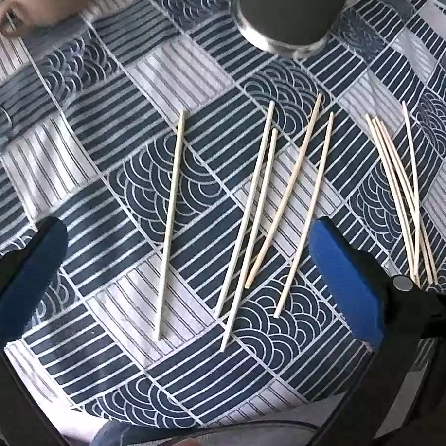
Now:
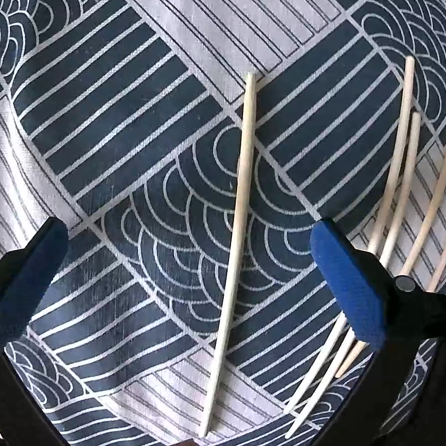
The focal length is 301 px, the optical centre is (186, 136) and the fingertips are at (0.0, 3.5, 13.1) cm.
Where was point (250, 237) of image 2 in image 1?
[180, 185]
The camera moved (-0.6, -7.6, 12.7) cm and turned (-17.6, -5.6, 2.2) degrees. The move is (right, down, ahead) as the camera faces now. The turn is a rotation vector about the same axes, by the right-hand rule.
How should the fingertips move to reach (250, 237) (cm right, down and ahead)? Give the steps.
Same point in image 1: (180, 185)
Lens distortion: small
With the camera's turn undone = (180, 185) rotated by (17.6, 5.6, -2.2) degrees = (210, 91)
Disparity in y = 91 - 237 = -146 px
Pixels from centre = 91 - 136 = -45 px
Depth = (focal length * move down - pixels from centre * move ahead) / disparity = (301 * (-7.6) - (-45) * 12.7) / (-146) = (-2287.6 - (-571.5)) / (-146) = -1716.1 / (-146) = 11.8 cm
Right of the camera: about 2.6 cm
Down from the camera: about 4.2 cm
From the fingertips = (right, down, depth) - fingertips = (2.6, 4.2, 11.8) - (0.0, 3.5, 13.1) = (2.6, 0.7, -1.3) cm
Is that point where the fingertips would close? maybe
